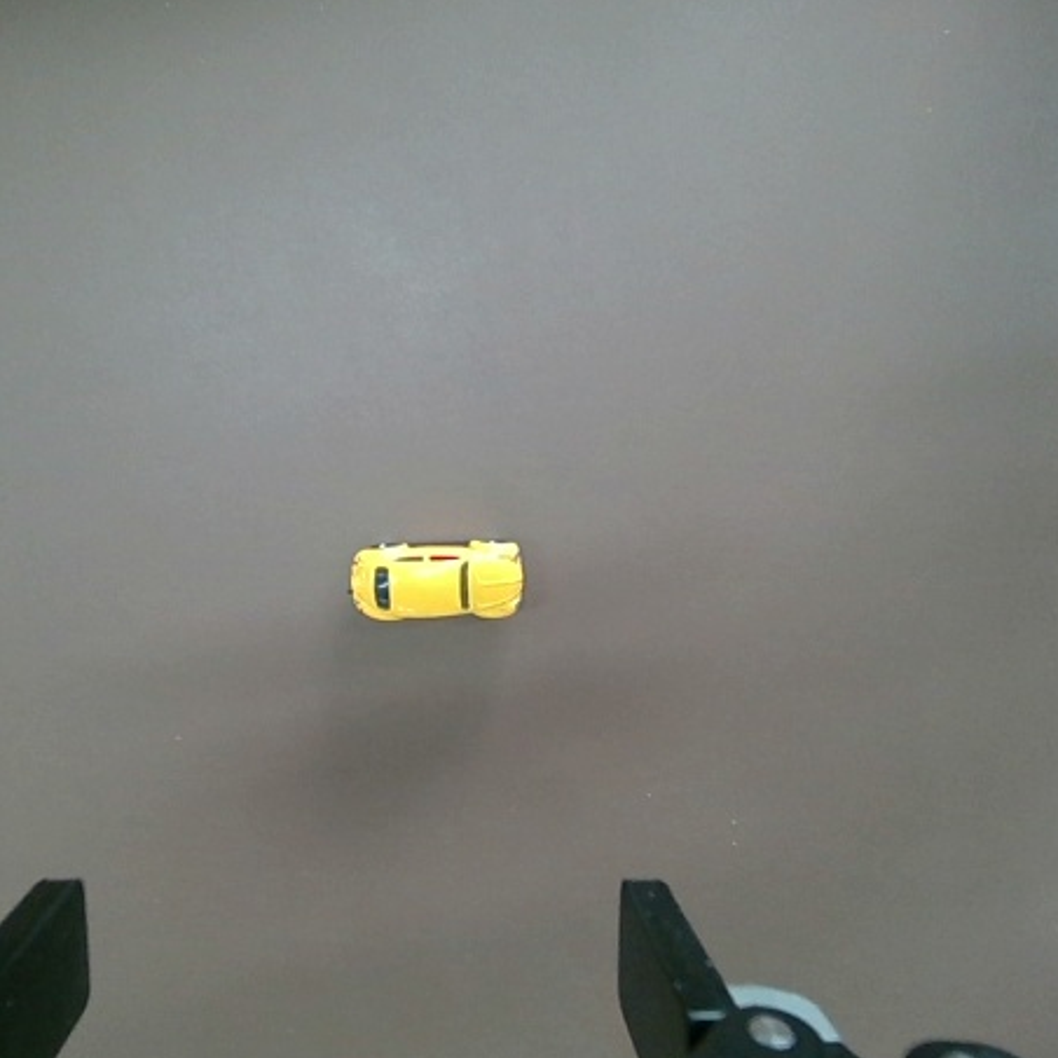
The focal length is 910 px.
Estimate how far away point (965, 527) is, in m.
0.574
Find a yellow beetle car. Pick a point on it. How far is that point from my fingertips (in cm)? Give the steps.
Where the fingertips would meet: pixel (357, 898), depth ≈ 16.4 cm
Yellow beetle car: pixel (450, 579), depth ≈ 54.4 cm
Forward = object depth − fingertip depth = 54.4 − 16.4 = 38.0 cm
Right of the fingertips ≈ 3.2 cm
Down from the fingertips ≈ -4.8 cm
Distance = √(forward² + right² + down²) = √(38.0² + 3.2² + (-4.8)²) = 38.4 cm
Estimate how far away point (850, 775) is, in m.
0.601
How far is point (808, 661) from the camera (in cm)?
58.8
